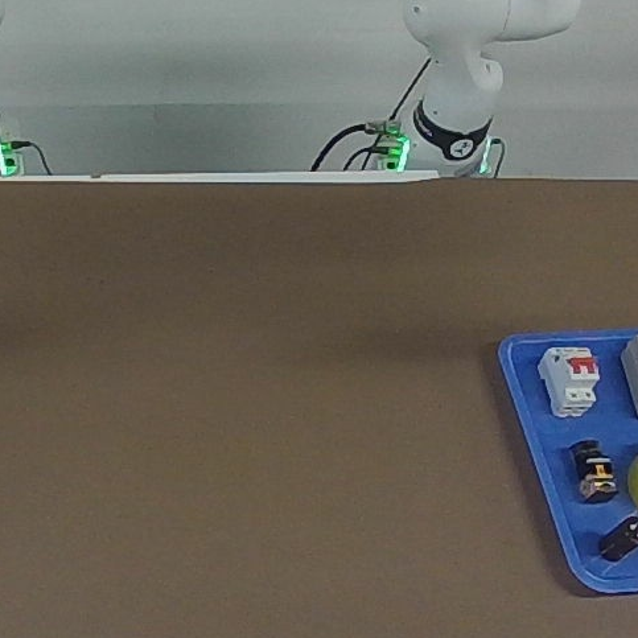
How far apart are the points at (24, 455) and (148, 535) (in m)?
0.181
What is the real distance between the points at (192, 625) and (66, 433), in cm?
27.6
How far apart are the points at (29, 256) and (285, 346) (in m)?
0.388
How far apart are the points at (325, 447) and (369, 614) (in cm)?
20.4
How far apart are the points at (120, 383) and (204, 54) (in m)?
1.022
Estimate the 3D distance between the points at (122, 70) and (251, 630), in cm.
134.0
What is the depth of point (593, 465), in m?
0.939
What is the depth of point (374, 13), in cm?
172.7
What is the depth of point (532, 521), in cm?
92.9
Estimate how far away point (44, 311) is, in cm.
109.9
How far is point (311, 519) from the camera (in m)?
0.928
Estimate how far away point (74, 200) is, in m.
1.222
